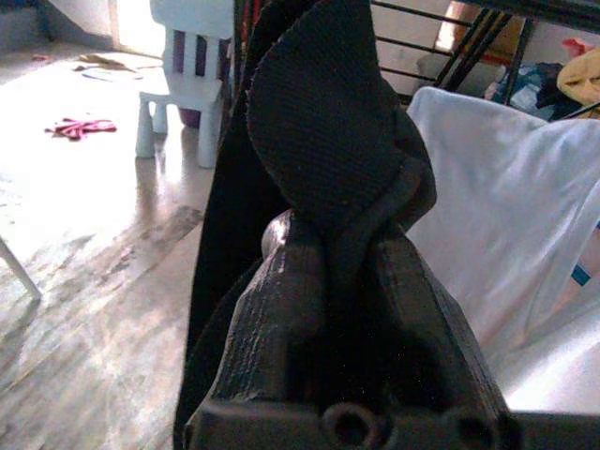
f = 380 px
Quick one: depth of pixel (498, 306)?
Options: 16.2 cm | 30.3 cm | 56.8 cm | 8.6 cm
30.3 cm
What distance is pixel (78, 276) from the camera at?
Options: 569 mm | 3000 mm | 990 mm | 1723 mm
990 mm
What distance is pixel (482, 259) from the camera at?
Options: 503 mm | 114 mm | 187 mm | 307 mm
307 mm
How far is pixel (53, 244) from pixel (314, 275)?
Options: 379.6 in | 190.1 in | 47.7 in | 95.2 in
47.7 in
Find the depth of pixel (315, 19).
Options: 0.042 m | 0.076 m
0.076 m
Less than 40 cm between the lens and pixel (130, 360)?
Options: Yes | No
No
